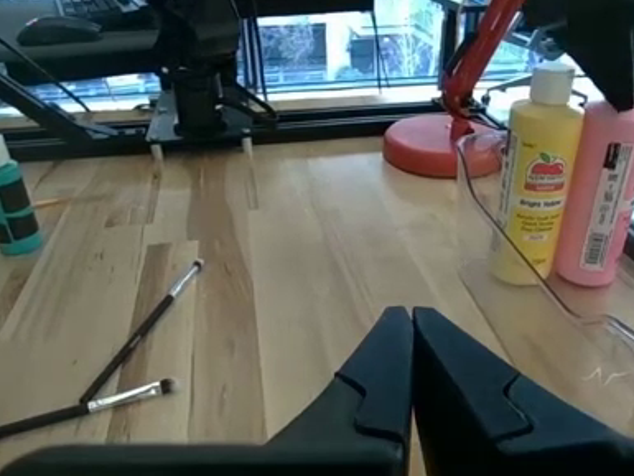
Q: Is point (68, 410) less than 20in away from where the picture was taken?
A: yes
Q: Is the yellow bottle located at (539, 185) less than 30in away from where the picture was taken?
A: yes
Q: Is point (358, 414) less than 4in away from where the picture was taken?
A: yes
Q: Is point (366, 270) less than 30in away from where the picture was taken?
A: yes
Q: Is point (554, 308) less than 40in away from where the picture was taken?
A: yes
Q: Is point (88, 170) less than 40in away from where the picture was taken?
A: yes
